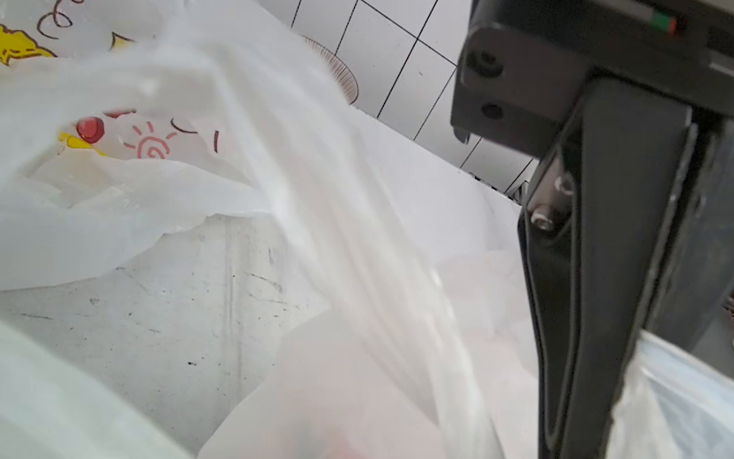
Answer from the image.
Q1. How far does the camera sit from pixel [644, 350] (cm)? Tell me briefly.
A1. Roughly 7.6 centimeters.

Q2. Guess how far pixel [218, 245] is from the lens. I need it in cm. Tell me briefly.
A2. Pixel [218, 245] sits about 41.1 centimeters away.

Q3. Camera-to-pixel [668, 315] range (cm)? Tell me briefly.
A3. About 7.9 centimeters from the camera.

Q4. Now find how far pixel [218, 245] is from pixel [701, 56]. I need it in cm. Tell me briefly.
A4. I get 37.4 centimeters.

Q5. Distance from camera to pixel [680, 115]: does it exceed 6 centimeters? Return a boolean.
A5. True

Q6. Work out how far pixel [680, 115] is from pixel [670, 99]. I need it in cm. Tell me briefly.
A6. It comes to 0.4 centimeters.

